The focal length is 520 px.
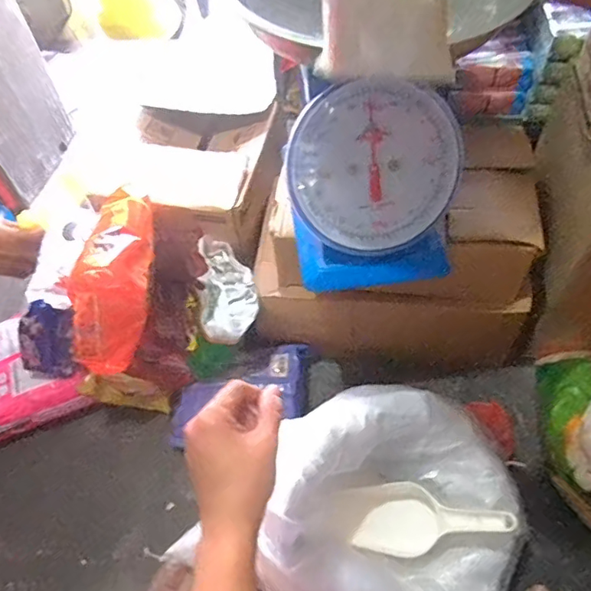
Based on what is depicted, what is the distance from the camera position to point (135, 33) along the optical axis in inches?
86.86

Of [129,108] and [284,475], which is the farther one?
[129,108]

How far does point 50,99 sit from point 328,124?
962 millimetres

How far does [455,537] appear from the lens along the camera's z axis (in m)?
0.684

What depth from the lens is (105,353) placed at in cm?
76.0

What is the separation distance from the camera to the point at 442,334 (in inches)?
34.69

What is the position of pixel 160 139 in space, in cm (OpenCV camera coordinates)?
(-25.4, -29.3, 98.4)

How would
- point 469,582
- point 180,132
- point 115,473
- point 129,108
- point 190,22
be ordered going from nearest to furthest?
1. point 469,582
2. point 115,473
3. point 180,132
4. point 129,108
5. point 190,22

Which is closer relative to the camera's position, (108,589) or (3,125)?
(108,589)

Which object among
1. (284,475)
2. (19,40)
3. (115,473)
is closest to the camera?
(284,475)

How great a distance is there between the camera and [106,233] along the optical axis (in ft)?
2.374

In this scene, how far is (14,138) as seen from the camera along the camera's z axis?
44.49 inches

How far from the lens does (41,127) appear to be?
4.079 ft

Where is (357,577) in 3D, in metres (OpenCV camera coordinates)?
(0.065, 0.299, 0.555)

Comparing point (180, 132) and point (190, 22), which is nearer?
point (180, 132)

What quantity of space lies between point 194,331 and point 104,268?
25.1 cm

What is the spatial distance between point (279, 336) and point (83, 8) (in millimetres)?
1893

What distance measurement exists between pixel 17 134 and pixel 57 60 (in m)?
0.628

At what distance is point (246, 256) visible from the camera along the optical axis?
881 mm

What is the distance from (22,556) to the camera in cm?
79.8

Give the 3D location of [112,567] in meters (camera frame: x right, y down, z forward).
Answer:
(-0.269, 0.401, 0.770)

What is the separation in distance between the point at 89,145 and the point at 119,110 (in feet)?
0.517

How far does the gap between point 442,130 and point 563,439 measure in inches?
17.80
